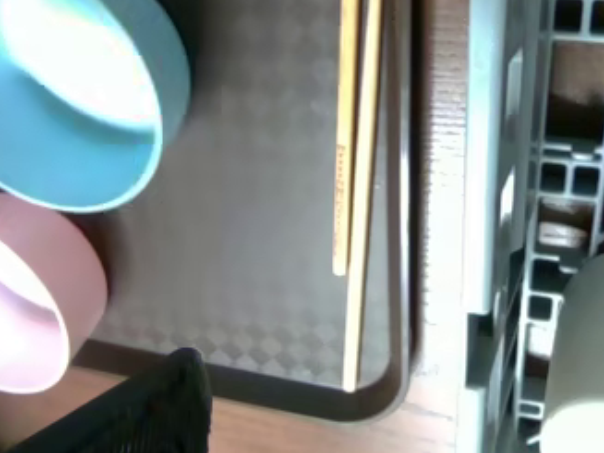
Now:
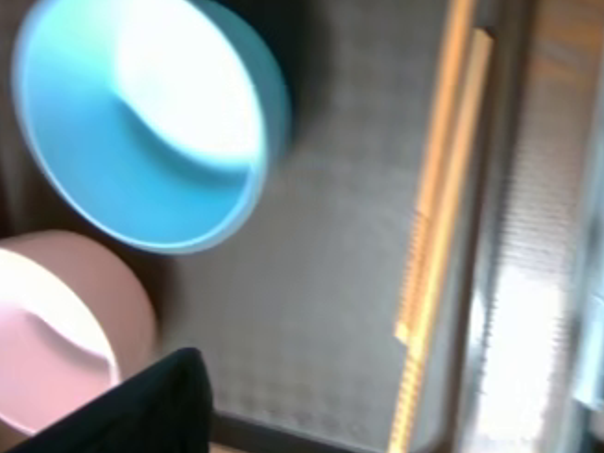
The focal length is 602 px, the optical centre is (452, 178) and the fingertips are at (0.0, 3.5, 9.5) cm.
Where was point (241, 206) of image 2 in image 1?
[154, 161]
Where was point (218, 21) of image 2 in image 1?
out of view
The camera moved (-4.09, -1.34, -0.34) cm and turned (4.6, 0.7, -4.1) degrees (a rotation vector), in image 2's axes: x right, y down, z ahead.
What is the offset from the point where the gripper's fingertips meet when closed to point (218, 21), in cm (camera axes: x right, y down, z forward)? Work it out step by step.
In image 1: out of view, so can't triangulate
Depth ~ 26.1 cm
Right of the camera = (x - centre x) * depth / focal length = (218 - 452) * 26.1 / 602 = -10.1 cm
Down from the camera = (y - centre y) * depth / focal length = (21 - 178) * 26.1 / 602 = -6.8 cm
From the fingertips = (right, down, depth) - fingertips = (-10.1, -6.8, 26.1) - (0.0, 3.5, 9.5) = (-10.1, -10.3, 16.6) cm
Between the fingers? no
